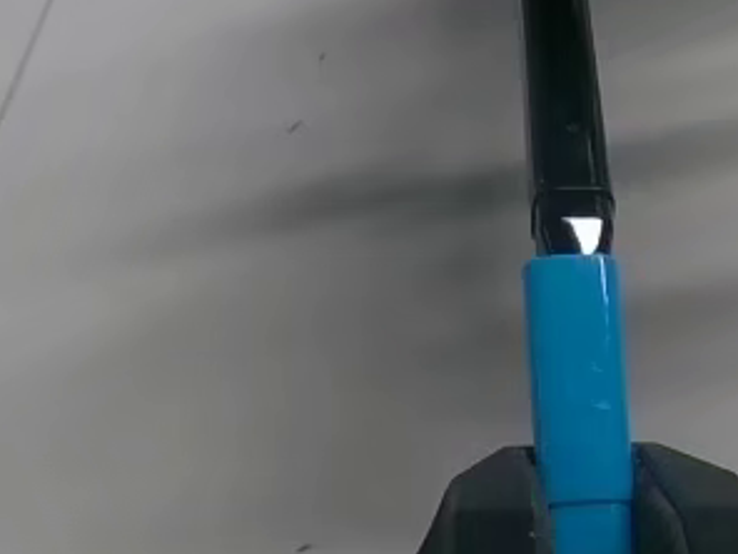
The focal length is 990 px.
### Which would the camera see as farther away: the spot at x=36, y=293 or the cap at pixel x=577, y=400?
spot at x=36, y=293

